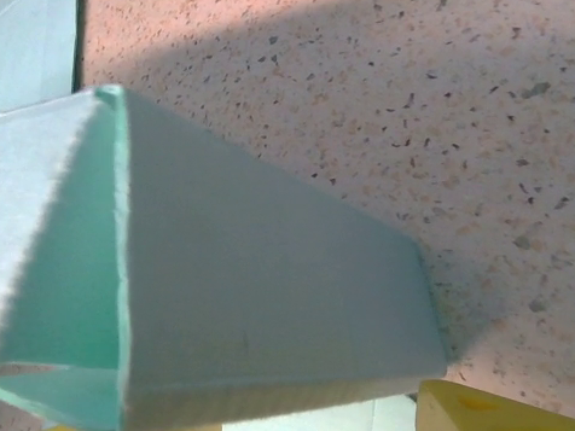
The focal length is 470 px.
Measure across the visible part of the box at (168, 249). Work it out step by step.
True size ≈ 4.4 cm
Opposite edges: (146, 101), (195, 426)
Size in the image = √((195 − 146)² + (426 − 101)²) = 329 px
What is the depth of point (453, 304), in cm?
13.6
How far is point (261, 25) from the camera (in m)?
0.203
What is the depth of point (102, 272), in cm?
6.2
